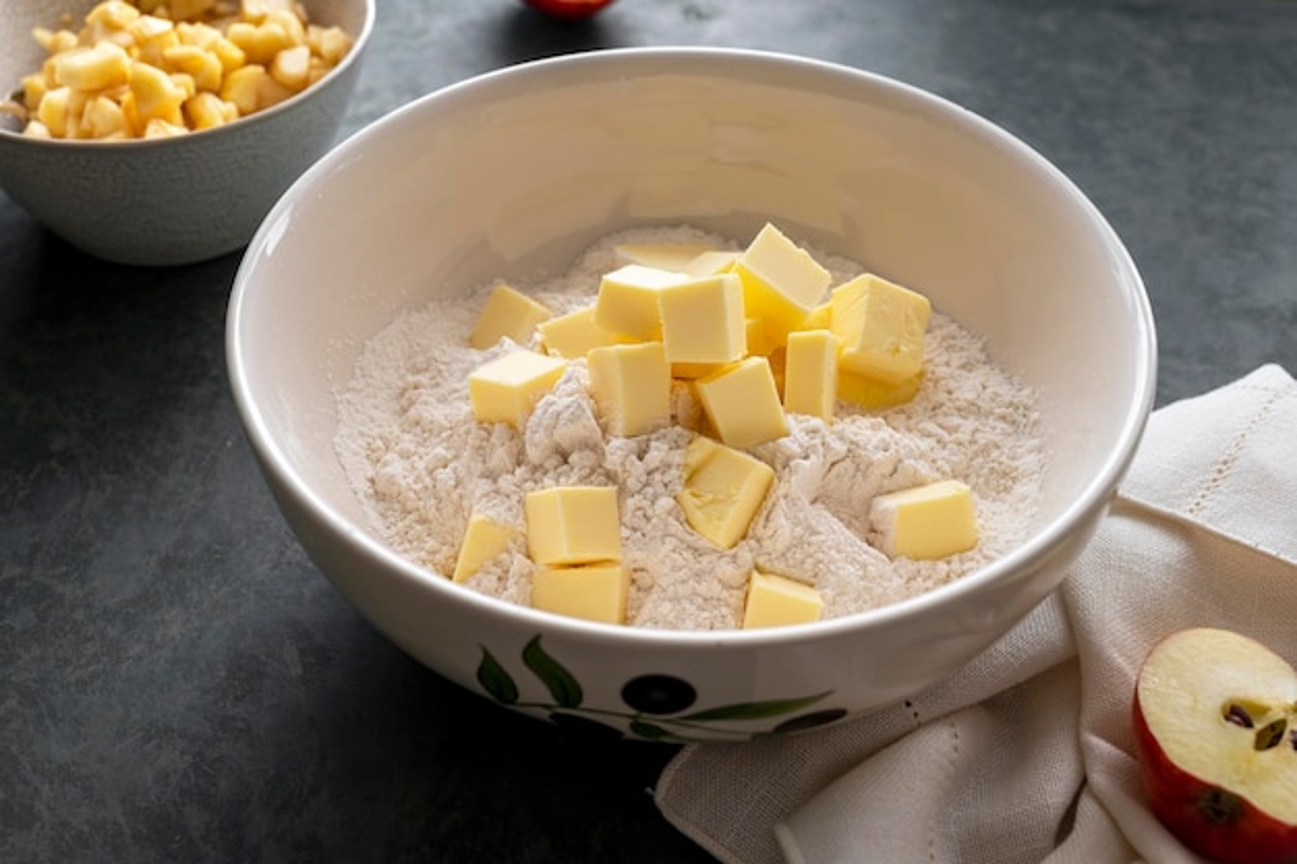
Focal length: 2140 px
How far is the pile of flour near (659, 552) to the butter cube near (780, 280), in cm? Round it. 9 cm
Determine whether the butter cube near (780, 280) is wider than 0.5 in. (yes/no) yes
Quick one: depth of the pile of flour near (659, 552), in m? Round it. 0.52 m
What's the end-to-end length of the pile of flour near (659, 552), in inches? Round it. 7 in
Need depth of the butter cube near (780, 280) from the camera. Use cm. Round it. 57 cm
